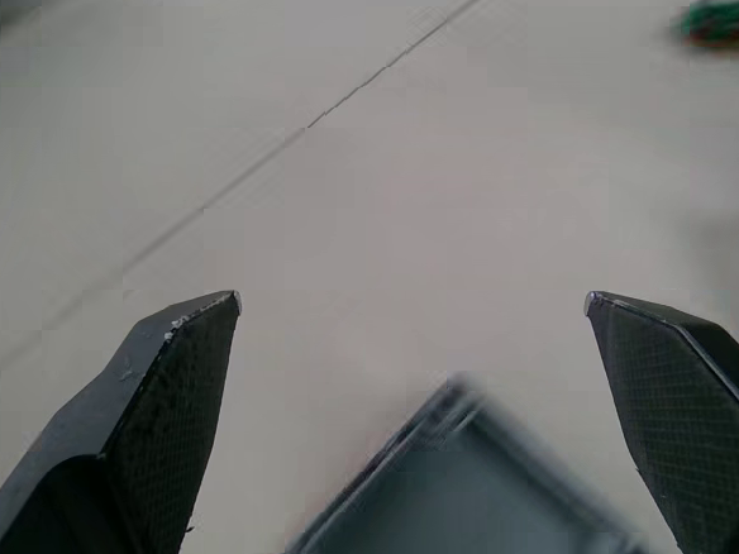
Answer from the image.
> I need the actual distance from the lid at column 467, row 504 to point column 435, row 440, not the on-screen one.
2.0 cm
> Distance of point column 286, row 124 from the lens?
23.6 cm
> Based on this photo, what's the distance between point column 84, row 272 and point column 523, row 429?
18.1 cm
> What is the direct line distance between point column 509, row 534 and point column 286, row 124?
19.2 cm
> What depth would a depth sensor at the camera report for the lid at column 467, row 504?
14.7 cm
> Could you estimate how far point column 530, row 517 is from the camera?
14.6 cm
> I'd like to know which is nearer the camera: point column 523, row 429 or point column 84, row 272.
point column 523, row 429
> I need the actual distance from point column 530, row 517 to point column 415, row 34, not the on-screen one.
22.8 cm
